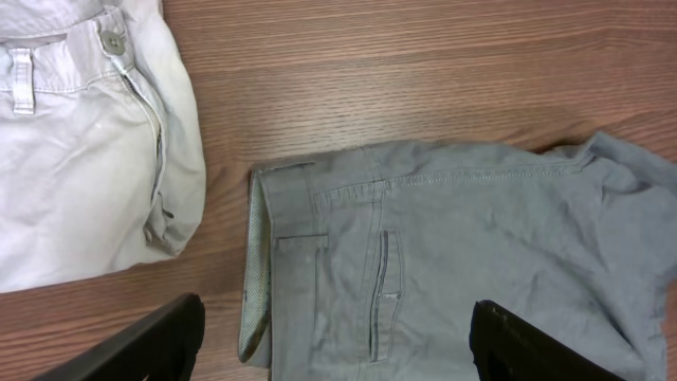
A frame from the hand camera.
Query: For reaching the back pocket at x=388, y=282, does the waistband at x=74, y=61 go up or down in the picture?
Result: down
Query: Toward which side of the frame must the waistband at x=74, y=61 be moved to get to the back pocket at x=388, y=282? Say left or right.
Result: right
